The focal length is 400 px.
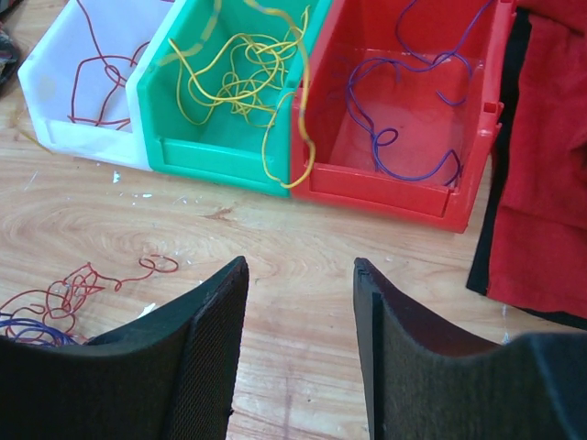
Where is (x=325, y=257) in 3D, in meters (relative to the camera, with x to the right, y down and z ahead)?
(0.023, 0.027, 0.287)

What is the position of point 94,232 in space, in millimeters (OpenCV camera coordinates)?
(-170, 11, 347)

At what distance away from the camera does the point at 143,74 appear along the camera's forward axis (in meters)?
0.293

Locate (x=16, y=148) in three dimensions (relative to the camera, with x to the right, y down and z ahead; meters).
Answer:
(-0.282, -0.072, 0.415)

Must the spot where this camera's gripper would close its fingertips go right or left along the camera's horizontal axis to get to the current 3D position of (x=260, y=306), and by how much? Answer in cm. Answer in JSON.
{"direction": "left", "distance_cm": 2.7}

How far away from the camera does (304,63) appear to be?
25.9 cm

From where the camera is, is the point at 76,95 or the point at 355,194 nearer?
the point at 355,194

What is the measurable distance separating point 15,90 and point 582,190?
0.553 m

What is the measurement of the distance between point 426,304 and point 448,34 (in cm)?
21.6

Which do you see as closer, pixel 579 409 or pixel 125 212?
pixel 579 409

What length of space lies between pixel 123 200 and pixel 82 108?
96mm

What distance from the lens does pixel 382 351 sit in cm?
8.7

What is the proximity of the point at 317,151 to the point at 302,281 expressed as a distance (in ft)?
0.309

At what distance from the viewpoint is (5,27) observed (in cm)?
51.2

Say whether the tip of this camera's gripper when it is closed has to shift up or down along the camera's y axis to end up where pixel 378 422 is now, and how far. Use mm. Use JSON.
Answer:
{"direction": "down", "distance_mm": 30}

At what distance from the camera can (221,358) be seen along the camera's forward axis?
4.27 inches

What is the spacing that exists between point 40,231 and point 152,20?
0.231 m

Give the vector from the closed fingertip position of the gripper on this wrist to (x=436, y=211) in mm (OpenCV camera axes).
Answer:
(87, -24, 94)

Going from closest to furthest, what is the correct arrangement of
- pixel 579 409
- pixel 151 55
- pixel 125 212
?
pixel 579 409, pixel 151 55, pixel 125 212

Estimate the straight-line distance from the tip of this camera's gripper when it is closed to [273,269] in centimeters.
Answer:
14.6

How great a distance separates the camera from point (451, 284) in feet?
0.842

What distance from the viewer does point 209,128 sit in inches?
14.09

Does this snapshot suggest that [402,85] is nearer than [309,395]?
No

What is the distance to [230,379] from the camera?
0.122m

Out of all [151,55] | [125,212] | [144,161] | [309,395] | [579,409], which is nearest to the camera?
[579,409]

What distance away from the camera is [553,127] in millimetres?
257

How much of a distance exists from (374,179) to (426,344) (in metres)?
0.191
